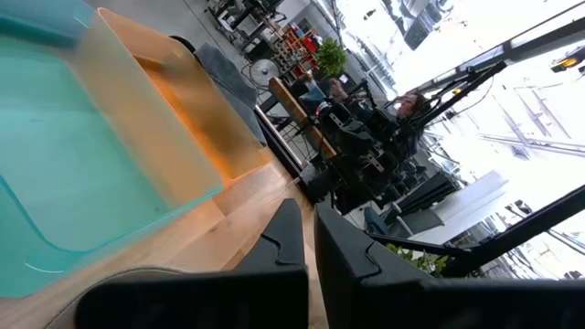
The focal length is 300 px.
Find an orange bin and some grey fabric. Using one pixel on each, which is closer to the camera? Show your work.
Orange bin: pixel (234, 150), depth ≈ 52.7 cm
Grey fabric: pixel (240, 94), depth ≈ 59.7 cm
Compare the depths: 52.7 < 59.7
Closer to the camera: orange bin
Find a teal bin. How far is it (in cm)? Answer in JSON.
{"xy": [108, 170], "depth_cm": 29.1}
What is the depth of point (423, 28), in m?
4.223
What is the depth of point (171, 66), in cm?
51.7
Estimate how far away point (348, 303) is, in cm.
6.7
